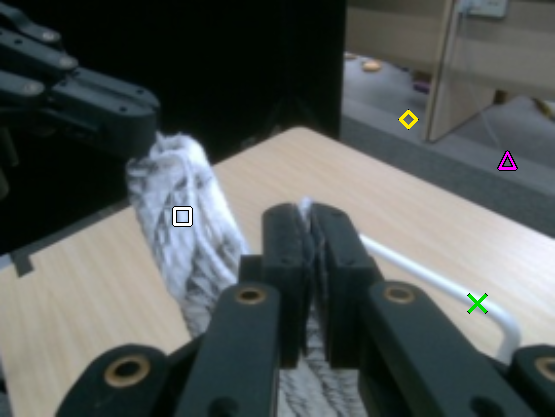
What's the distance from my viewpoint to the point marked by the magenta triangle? Its depth is about 1.69 metres.
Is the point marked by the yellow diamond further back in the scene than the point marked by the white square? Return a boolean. true
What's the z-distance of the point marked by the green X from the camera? Depth: 0.42 metres.
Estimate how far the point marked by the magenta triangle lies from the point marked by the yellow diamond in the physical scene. The distance is about 0.54 metres.
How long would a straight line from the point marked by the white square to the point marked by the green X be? Somewhere around 0.39 metres.
